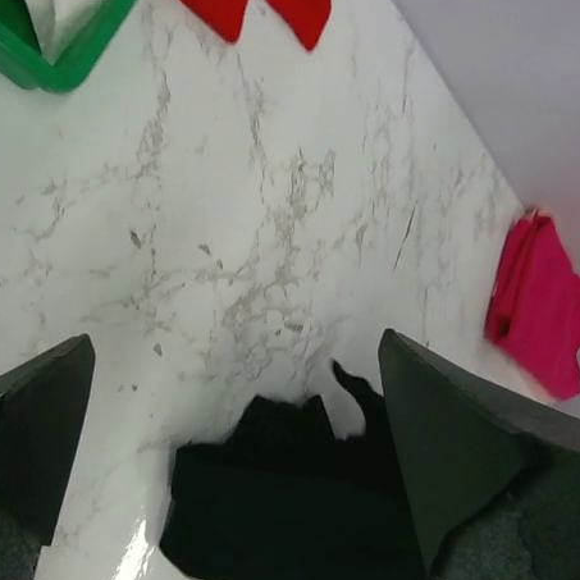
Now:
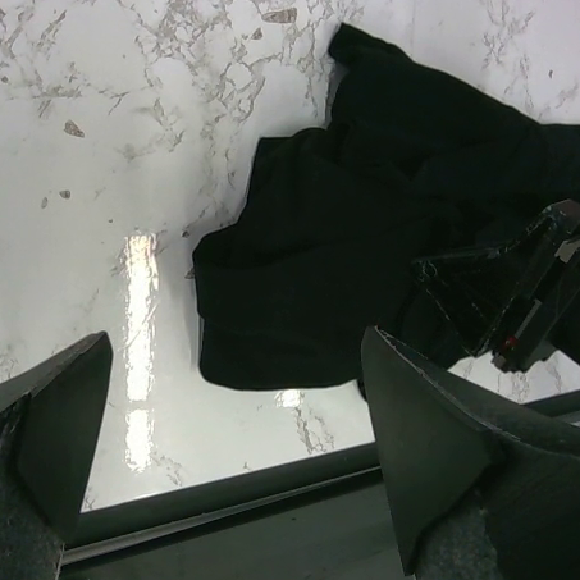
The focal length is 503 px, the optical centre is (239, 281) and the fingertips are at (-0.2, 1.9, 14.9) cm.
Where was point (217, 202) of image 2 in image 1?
[216, 427]
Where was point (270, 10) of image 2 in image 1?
[289, 322]
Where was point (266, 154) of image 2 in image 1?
[255, 409]
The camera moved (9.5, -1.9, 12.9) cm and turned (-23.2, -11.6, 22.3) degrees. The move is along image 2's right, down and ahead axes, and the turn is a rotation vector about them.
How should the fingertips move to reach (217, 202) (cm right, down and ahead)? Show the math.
Match in image 1: (216, 427)
Lens distortion: small
Corrected for the turn = (216, 427) rotated by (23.2, 11.6, -22.3) degrees = (334, 202)
Disparity in x = 334 - 217 = 117 px
Pixels from centre = 334 - 239 = 95 px
Depth = (focal length * move right - pixels from centre * move ahead) / disparity = (503 * 9.5 - 95 * 12.9) / 117 = (4778.5 - 1225.5) / 117 = 3553 / 117 = 30.4 cm
Right of the camera = (x - centre x) * depth / focal length = (217 - 239) * 30.4 / 503 = -1.3 cm
Down from the camera = (y - centre y) * depth / focal length = (202 - 281) * 30.4 / 503 = -4.8 cm
From the fingertips = (right, down, depth) - fingertips = (-1.3, -4.8, 30.4) - (-0.2, 1.9, 14.9) = (-1.1, -6.7, 15.5) cm
If I closed now, would that point be between the fingertips? no
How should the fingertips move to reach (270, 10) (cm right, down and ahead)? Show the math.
Match in image 1: (289, 322)
Lens distortion: small
Corrected for the turn = (289, 322) rotated by (23.2, 11.6, -22.3) degrees = (371, 67)
Disparity in x = 371 - 270 = 101 px
Pixels from centre = 371 - 239 = 132 px
Depth = (focal length * move right - pixels from centre * move ahead) / disparity = (503 * 9.5 - 132 * 12.9) / 101 = (4778.5 - 1702.8) / 101 = 3075.7 / 101 = 30.5 cm
Right of the camera: about 1.9 cm
Down from the camera: about -16.6 cm
From the fingertips = (right, down, depth) - fingertips = (1.9, -16.6, 30.5) - (-0.2, 1.9, 14.9) = (2.1, -18.5, 15.6) cm
If I closed now, would that point be between the fingertips? no
